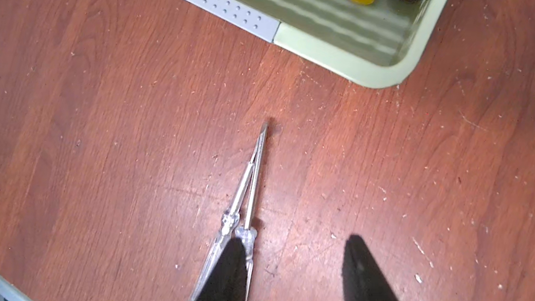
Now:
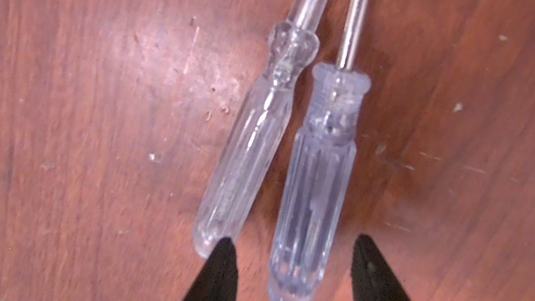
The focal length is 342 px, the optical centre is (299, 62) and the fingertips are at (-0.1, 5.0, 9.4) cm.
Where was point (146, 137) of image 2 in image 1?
[175, 256]
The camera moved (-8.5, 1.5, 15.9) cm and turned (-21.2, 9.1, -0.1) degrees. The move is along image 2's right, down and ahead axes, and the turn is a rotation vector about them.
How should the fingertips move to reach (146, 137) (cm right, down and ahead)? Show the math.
In image 1: (175, 256)
Lens distortion: small, but non-square pixels can throw off triangulation
Estimated depth ≈ 10.6 cm
Right of the camera = (x − centre x) × depth ÷ focal length = (146 − 299) × 10.6 ÷ 342 = -4.7 cm
Down from the camera = (y − centre y) × depth ÷ focal length = (137 − 62) × 10.6 ÷ 342 = 2.3 cm
From the fingertips = (right, down, depth) − fingertips = (-4.7, 2.3, 10.6) − (-0.1, 5.0, 9.4) = (-4.6, -2.7, 1.2) cm
Would the fingertips close on that exact spot? no
